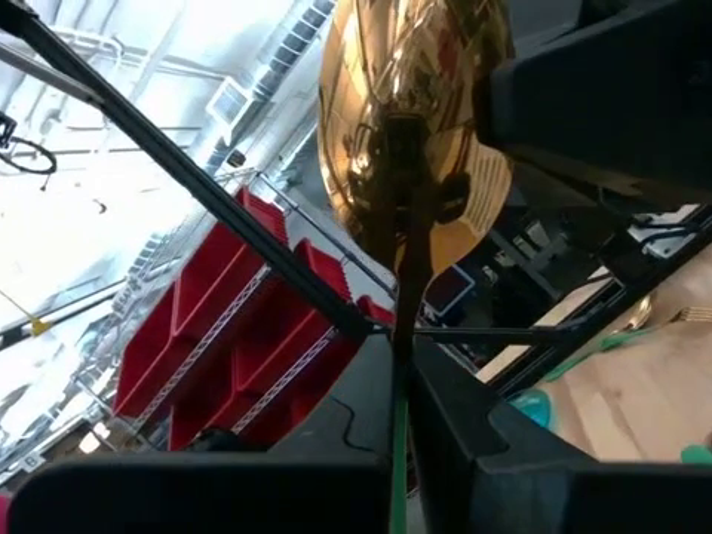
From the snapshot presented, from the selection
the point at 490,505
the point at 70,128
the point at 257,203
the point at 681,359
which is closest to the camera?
the point at 490,505

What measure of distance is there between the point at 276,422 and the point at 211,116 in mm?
3052

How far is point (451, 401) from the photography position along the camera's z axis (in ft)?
0.24

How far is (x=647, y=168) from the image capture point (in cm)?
8.9

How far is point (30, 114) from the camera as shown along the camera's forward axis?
3009 mm

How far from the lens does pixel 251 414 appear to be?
2.03 meters

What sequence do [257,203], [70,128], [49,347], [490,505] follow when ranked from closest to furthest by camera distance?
1. [490,505]
2. [257,203]
3. [70,128]
4. [49,347]

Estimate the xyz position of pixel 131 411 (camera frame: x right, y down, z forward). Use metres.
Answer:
(-1.004, 0.646, 2.112)

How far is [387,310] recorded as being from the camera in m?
2.13

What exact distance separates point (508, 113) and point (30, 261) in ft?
14.73

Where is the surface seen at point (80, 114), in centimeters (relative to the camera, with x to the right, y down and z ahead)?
(-192.0, -106.0, 330.4)

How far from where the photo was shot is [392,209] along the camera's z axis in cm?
9.2

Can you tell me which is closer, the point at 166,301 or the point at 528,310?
the point at 166,301

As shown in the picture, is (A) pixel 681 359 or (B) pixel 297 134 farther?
(B) pixel 297 134

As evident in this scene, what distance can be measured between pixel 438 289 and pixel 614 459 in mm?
2368

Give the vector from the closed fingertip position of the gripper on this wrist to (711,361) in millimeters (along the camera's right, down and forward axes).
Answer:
(353, 77, 379)

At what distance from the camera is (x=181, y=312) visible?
200.2 cm

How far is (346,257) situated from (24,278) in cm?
305.7

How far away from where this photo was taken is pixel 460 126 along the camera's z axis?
8.3 cm

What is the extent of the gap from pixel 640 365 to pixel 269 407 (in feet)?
5.54

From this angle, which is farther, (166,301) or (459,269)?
(459,269)

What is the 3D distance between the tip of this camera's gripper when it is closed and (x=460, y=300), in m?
2.86

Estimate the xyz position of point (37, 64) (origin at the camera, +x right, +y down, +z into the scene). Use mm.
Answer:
(-495, -315, 735)

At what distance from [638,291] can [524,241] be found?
2.47 m

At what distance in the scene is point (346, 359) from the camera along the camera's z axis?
1892mm

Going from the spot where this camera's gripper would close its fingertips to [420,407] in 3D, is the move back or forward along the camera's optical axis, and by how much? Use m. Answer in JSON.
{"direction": "back", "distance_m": 0.025}

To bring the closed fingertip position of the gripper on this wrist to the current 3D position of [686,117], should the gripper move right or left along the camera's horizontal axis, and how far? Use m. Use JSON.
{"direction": "right", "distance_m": 0.054}
